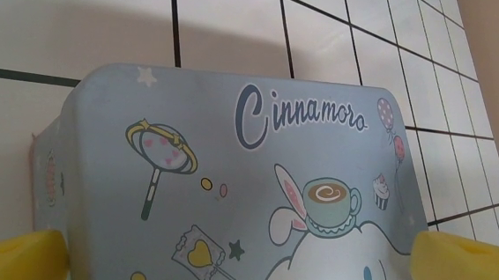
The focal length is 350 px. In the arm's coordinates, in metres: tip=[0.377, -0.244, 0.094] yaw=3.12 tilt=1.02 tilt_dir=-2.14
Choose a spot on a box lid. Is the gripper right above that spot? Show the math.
Box lid: pixel (245, 198)
Spot straight below the gripper: (224, 247)
Offset right in the picture ≈ 0.007 m
Offset up in the picture ≈ 0.014 m
Picture right, in the arm's axes = (cos(yaw), sin(yaw)) = (cos(3.12), sin(3.12)) = (-1.000, 0.022)
Picture up, in the arm's axes = (-sin(yaw), cos(yaw)) = (-0.022, -1.000)
Move = offset right · picture right + offset up · picture up = 0.007 · (-1.000, 0.022) + 0.014 · (-0.022, -1.000) = (-0.007, -0.014) m
New position = tip + move = (0.377, -0.244) + (-0.007, -0.014) = (0.370, -0.258) m
Distance to move = √((-0.007)² + (-0.014)²) = 0.016 m
Lined up (within 0.02 m)? 0.016 < 0.02, so yes
